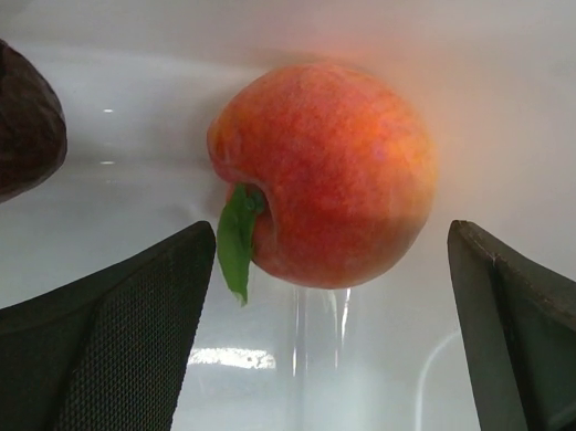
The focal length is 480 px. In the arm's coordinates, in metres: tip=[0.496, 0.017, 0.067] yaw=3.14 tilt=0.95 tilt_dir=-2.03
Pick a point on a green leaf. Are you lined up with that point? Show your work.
Green leaf: pixel (243, 209)
Spot straight below the gripper: (330, 231)
Offset right in the image ≈ -0.023 m
Offset up in the image ≈ 0.007 m
Image right, in the arm's axes = (cos(yaw), sin(yaw)) = (cos(3.14), sin(3.14)) = (-1.000, 0.002)
Image up, in the arm's axes = (-sin(yaw), cos(yaw)) = (-0.002, -1.000)
Move = offset right × image right + offset up × image up = -0.023 × (-1.000, 0.002) + 0.007 × (-0.002, -1.000) = (0.023, -0.007) m
New position = tip + move = (0.496, 0.017) + (0.023, -0.007) = (0.519, 0.010) m
Distance to move = √(0.023² + (-0.007)²) = 0.024 m
Lined up (within 0.02 m)? 0.024 ≥ 0.02, so no
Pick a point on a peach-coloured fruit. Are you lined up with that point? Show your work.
Peach-coloured fruit: pixel (321, 146)
Spot straight below the gripper: (330, 231)
Offset right in the image ≈ -0.010 m
Offset up in the image ≈ 0.027 m
Image right, in the arm's axes = (cos(yaw), sin(yaw)) = (cos(3.14), sin(3.14)) = (-1.000, 0.002)
Image up, in the arm's axes = (-sin(yaw), cos(yaw)) = (-0.002, -1.000)
Move = offset right × image right + offset up × image up = -0.010 × (-1.000, 0.002) + 0.027 × (-0.002, -1.000) = (0.010, -0.027) m
New position = tip + move = (0.496, 0.017) + (0.010, -0.027) = (0.506, -0.010) m
Distance to move = √(0.010² + (-0.027)²) = 0.029 m
Lined up (within 0.02 m)? 0.029 ≥ 0.02, so no
